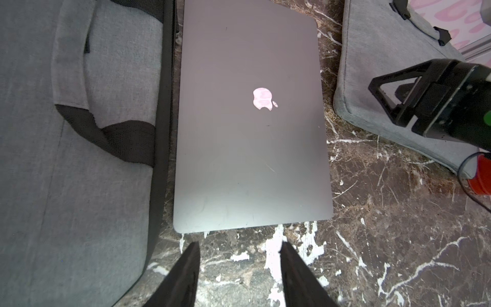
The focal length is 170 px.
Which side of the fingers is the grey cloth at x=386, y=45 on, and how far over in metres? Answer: 0.262 m right or so.
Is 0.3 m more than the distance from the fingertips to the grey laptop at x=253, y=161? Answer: yep
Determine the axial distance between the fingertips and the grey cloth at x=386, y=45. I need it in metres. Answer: About 0.292 m, forward only.
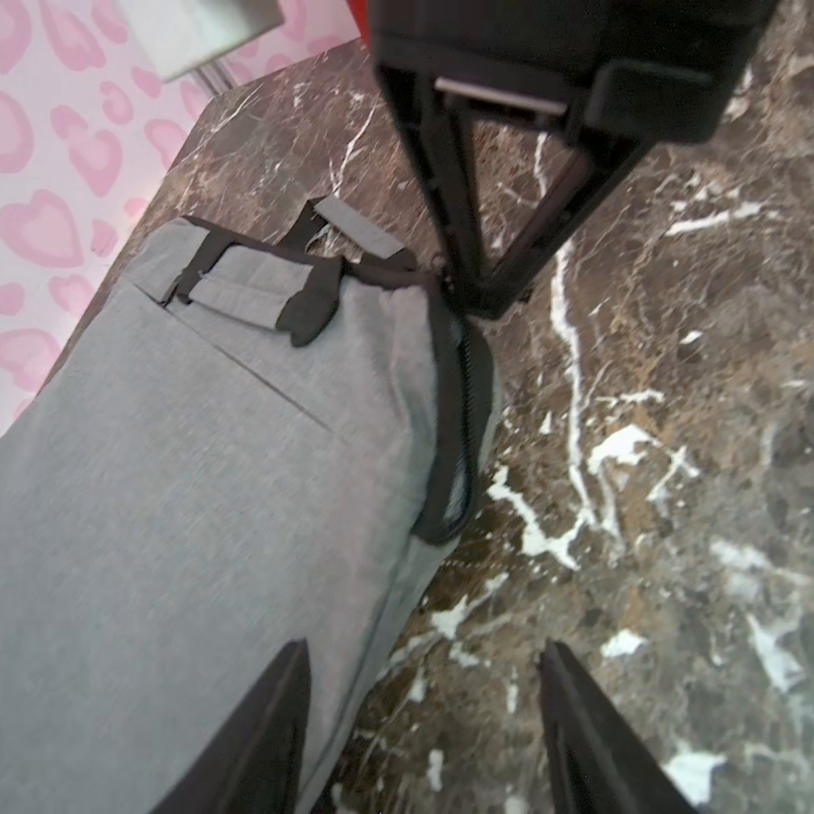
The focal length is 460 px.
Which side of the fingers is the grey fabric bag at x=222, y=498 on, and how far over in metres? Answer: 0.093 m left or so.
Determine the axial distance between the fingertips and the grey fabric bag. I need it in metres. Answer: About 0.109 m, forward only.
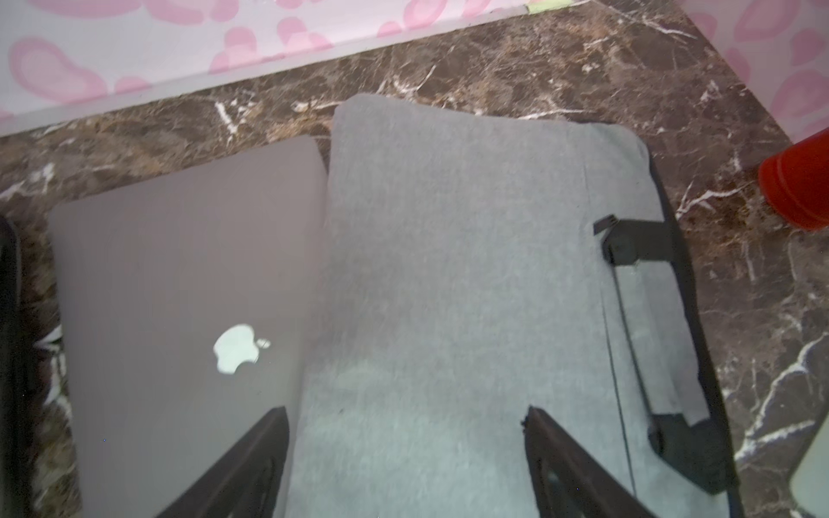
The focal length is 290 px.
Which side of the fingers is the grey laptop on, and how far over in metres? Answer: 0.174 m left or so.
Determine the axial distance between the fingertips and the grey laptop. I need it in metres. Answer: About 0.147 m, forward only.
